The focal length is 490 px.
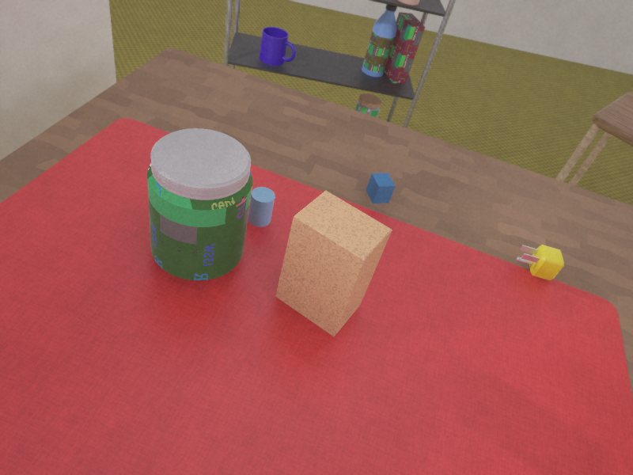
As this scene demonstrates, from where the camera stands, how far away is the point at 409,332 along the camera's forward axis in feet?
1.387

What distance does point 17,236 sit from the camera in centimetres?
41.2

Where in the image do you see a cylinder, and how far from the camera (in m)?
(261, 207), 0.460 m

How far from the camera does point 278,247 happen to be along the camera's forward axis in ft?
1.521

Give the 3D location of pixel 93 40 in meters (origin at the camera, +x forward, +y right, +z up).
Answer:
(0.700, -0.320, 0.283)

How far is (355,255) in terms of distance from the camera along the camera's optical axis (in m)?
0.340

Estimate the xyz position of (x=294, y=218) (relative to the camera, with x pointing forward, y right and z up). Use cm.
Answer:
(35.6, -1.6, 1.4)

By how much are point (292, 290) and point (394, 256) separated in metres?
0.131

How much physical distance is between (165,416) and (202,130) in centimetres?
21.7

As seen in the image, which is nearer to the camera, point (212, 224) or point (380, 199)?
point (212, 224)

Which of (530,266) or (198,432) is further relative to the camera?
(530,266)

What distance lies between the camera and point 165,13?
2.622 meters

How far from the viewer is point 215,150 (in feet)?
1.229

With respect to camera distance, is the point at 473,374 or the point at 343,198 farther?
the point at 343,198

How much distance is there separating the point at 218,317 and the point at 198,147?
136 mm

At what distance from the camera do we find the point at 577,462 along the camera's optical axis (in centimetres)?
36.7

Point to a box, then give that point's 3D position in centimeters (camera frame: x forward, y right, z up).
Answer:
[330,260], at (35.8, 1.0, -1.7)

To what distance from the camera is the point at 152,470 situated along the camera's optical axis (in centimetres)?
30.5

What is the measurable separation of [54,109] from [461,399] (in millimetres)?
635
